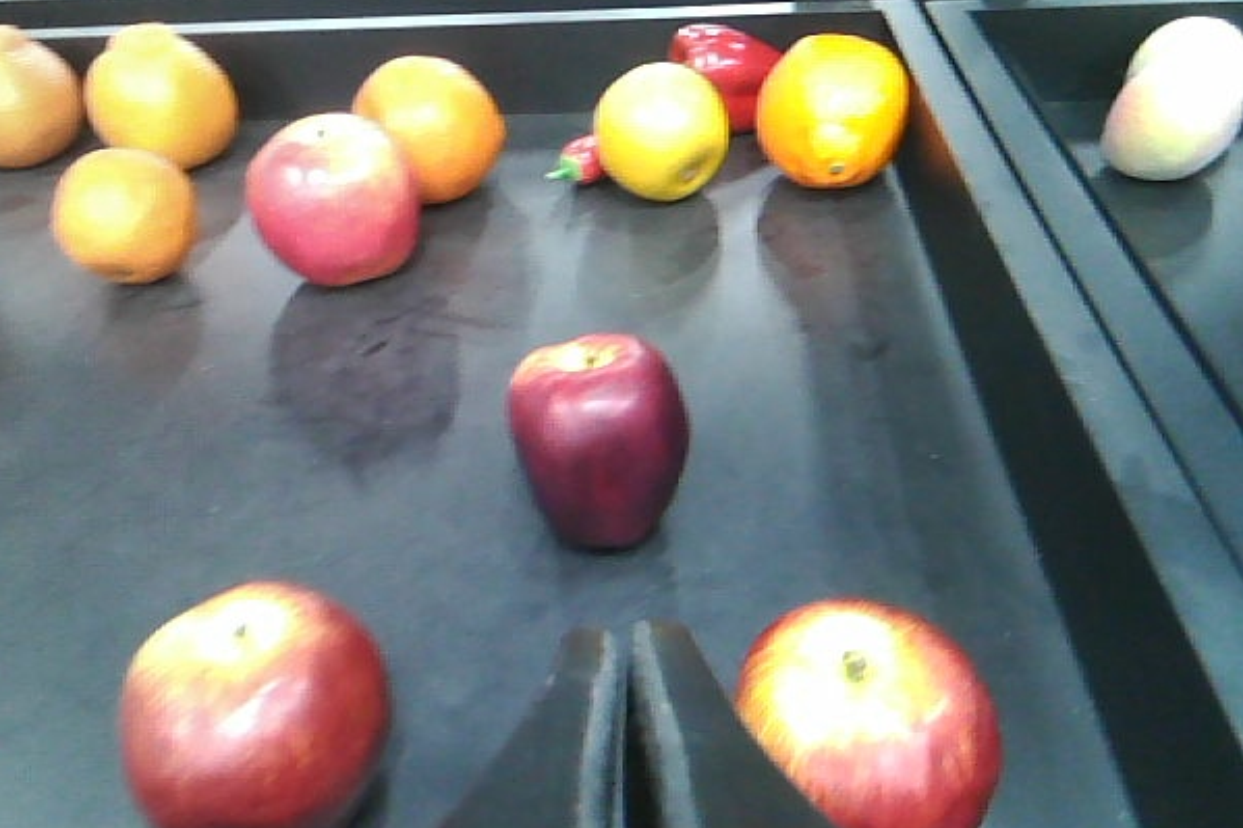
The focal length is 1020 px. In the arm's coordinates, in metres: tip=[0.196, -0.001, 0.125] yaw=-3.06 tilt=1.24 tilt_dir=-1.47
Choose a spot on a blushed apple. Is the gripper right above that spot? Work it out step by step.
Blushed apple: pixel (872, 729)
Going straight down, the gripper lands: below the image
Gap right in the image ≈ 0.064 m
Gap up in the image ≈ 0.084 m
Image right, in the arm's axes = (cos(yaw), sin(yaw)) = (cos(-3.06), sin(-3.06)) = (-0.997, -0.082)
Image up, in the arm's axes = (-sin(yaw), cos(yaw)) = (0.082, -0.997)
Move = gap right · image right + gap up · image up = 0.064 · (-0.997, -0.082) + 0.084 · (0.082, -0.997) = (-0.057, -0.089) m
Target = tip + move = (0.196, -0.001) + (-0.057, -0.089) = (0.139, -0.090) m
Length of the move = √((-0.057)² + (-0.089)²) = 0.106 m
Lined up (within 0.02 m)? 0.106 ≥ 0.02, so no
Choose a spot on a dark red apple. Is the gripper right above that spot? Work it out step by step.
Dark red apple: pixel (598, 440)
Going straight down, the gripper lands: below the image
Gap right in the image ≈ -0.011 m
Gap up in the image ≈ 0.224 m
Image right, in the arm's axes = (cos(yaw), sin(yaw)) = (cos(-3.06), sin(-3.06)) = (-0.997, -0.082)
Image up, in the arm's axes = (-sin(yaw), cos(yaw)) = (0.082, -0.997)
Move = gap right · image right + gap up · image up = -0.011 · (-0.997, -0.082) + 0.224 · (0.082, -0.997) = (0.029, -0.222) m
Target = tip + move = (0.196, -0.001) + (0.029, -0.222) = (0.225, -0.223) m
Length of the move = √(0.029² + (-0.222)²) = 0.224 m
Lined up (within 0.02 m)? 0.224 ≥ 0.02, so no
